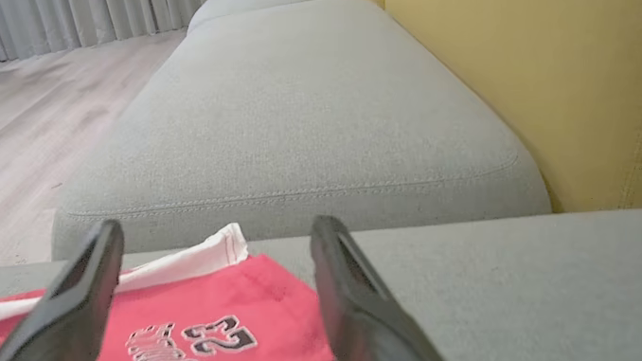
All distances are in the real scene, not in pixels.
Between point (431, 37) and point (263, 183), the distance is 23.2 in.
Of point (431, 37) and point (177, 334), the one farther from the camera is point (431, 37).
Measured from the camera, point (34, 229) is 42.5 in away.
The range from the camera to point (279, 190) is 19.4 in.
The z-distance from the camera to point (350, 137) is 21.2 in.
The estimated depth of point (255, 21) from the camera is 46.4 in.
